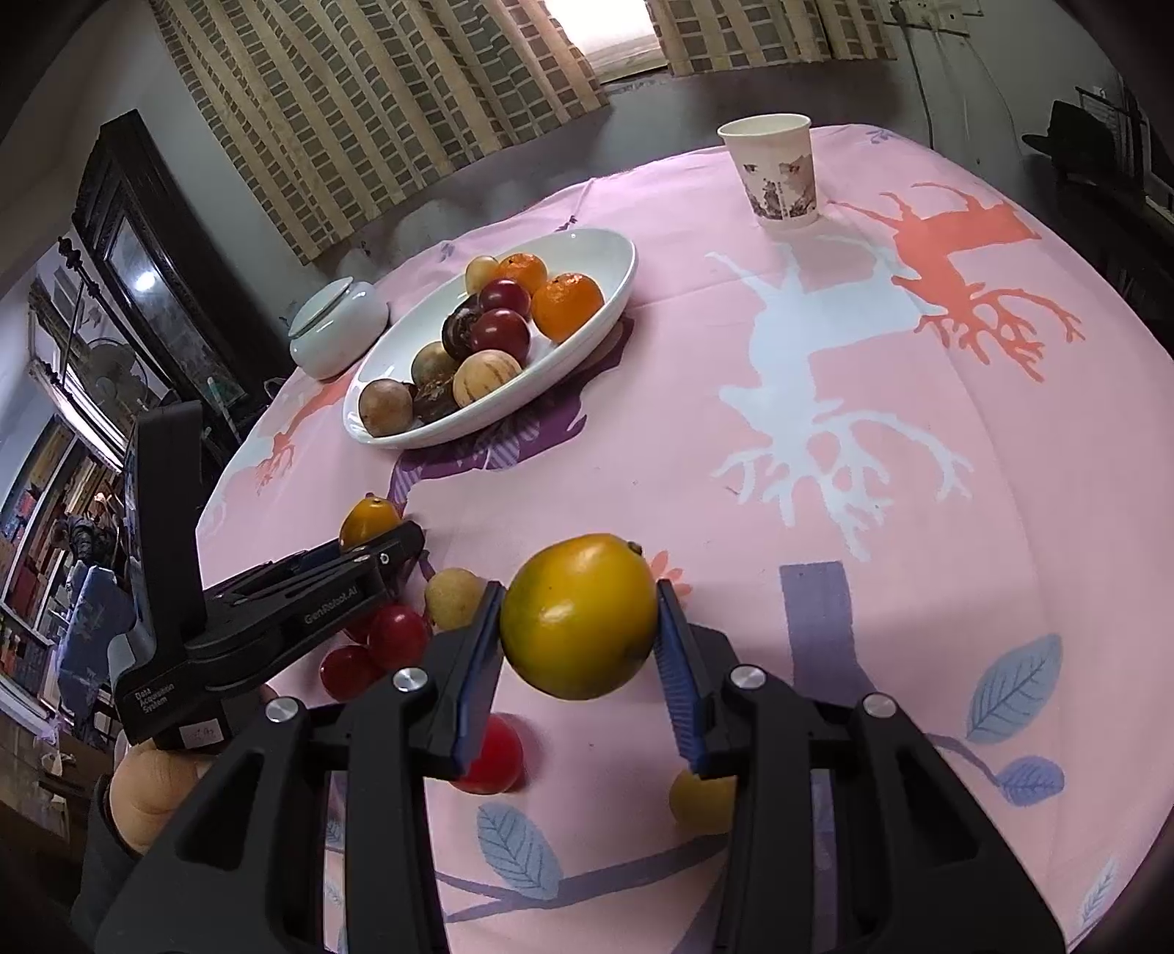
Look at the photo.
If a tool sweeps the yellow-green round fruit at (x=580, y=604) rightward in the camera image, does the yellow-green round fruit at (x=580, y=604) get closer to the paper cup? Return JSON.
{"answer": "yes"}
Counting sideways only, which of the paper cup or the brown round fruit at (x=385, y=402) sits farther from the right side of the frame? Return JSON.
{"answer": "the brown round fruit"}
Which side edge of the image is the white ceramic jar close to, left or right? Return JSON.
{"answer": "left"}
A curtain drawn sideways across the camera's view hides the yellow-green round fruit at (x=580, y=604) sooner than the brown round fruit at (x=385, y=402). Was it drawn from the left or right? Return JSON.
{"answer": "right"}
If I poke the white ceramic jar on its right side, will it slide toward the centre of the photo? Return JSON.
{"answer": "no"}
